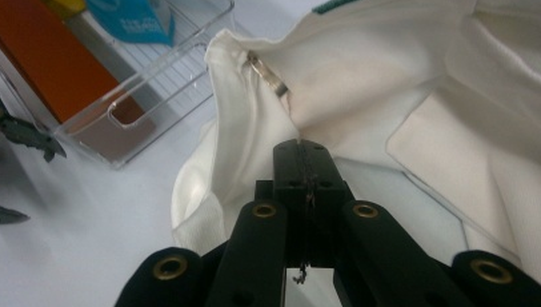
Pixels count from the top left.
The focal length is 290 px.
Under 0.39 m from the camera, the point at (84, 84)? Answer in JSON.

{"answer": true}

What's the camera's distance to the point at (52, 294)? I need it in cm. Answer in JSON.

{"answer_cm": 21}

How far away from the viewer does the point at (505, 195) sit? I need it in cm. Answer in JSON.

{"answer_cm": 19}

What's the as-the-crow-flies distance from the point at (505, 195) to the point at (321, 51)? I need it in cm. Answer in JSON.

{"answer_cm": 15}

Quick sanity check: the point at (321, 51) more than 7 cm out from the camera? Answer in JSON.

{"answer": true}

